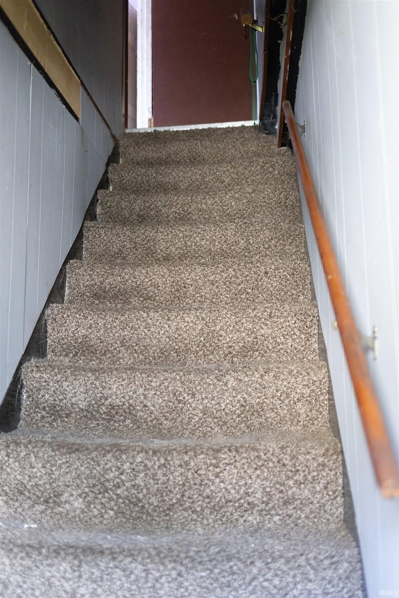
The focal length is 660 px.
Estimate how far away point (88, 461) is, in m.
1.630
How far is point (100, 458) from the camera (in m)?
1.627
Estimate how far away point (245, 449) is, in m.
1.615
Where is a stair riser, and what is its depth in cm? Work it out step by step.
Position in the image: (174, 400)
Edges: (24, 402), (323, 400)
Size in the image = sqrt((323 - 24)^2 + (402 - 400)^2) = 299 px
Real size: about 82.0 cm
Distance = focal length * real size / size in the image = 660 * 82.0 / 299 = 181.0 cm
